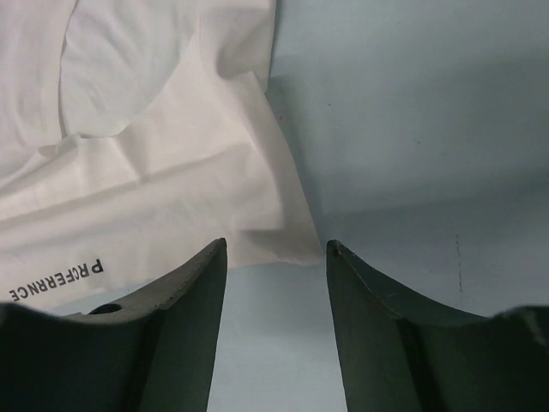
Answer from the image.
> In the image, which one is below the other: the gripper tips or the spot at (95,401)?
The spot at (95,401)
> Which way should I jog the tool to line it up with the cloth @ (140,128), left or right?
Left
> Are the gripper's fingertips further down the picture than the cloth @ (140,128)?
Yes
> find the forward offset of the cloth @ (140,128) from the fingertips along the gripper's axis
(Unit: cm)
5.1 centimeters
